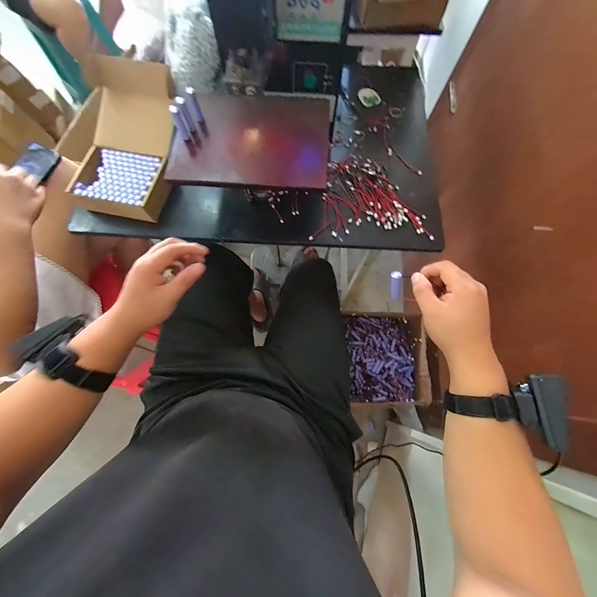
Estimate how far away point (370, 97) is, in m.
0.665
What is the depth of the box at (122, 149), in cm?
54.6
